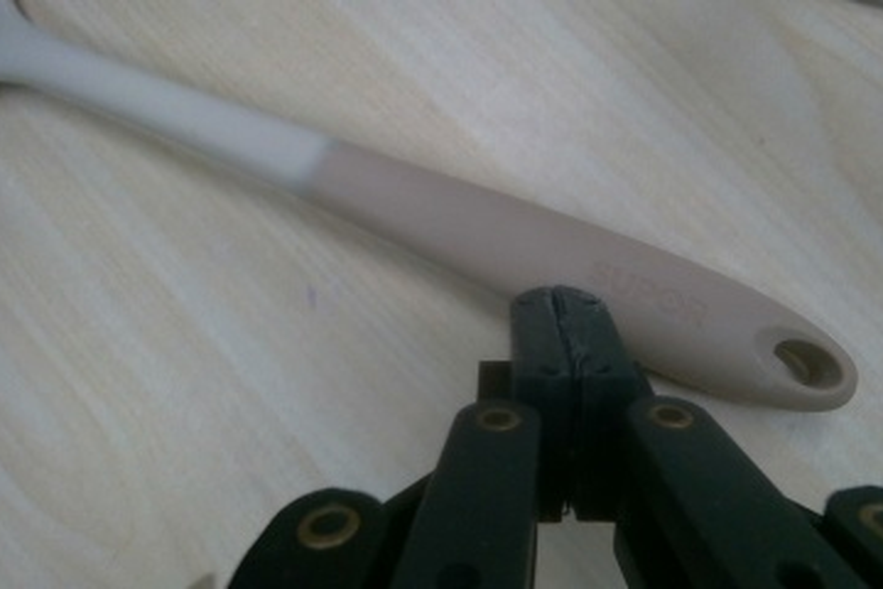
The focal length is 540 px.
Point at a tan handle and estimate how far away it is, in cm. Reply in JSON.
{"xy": [705, 330], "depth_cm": 9.3}
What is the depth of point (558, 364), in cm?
7.9
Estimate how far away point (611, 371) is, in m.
0.078
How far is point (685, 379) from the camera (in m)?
0.098
